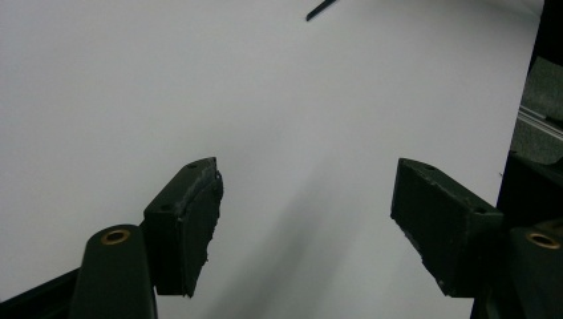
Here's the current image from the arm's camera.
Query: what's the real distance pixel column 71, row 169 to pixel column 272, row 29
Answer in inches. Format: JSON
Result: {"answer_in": 7.8}
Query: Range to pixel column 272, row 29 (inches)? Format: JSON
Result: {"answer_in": 10.6}
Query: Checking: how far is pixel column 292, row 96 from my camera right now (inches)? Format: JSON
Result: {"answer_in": 9.0}
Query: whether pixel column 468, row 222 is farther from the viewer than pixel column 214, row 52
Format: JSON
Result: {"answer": false}
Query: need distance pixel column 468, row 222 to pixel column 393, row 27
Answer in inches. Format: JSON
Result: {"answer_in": 11.1}
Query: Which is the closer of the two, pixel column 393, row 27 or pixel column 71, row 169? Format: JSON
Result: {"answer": "pixel column 71, row 169"}
